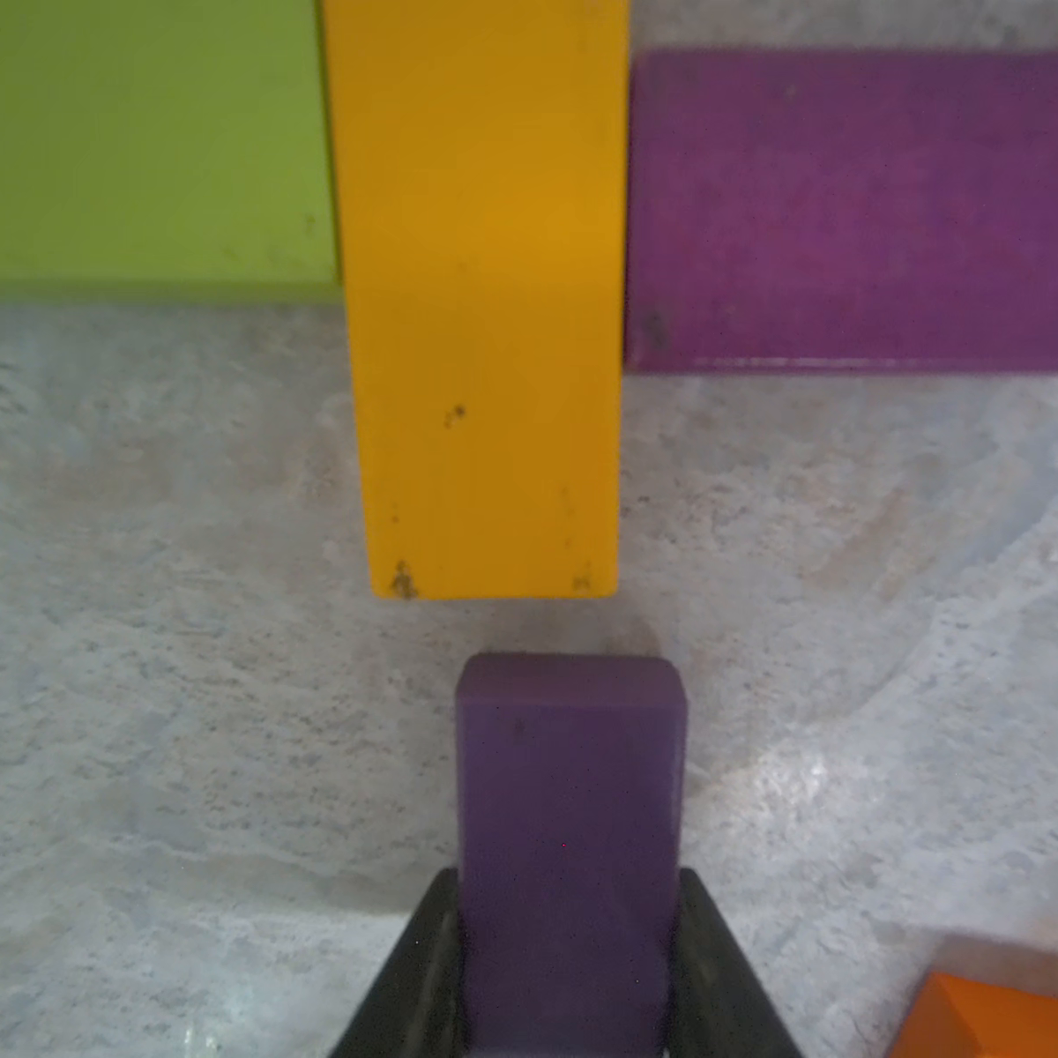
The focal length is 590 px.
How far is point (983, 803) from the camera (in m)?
0.092
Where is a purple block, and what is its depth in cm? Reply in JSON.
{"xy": [889, 211], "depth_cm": 6.1}
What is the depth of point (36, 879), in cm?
9.3
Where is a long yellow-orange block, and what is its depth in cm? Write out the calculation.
Position in the image: (477, 93)
Opposite edges: (346, 299), (622, 299)
Span in the image = 622 - 346 = 276 px
Real span: about 2.8 cm
Depth = focal length * real span / span in the image = 590 * 2.8 / 276 = 6.0 cm
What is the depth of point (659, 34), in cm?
6.8
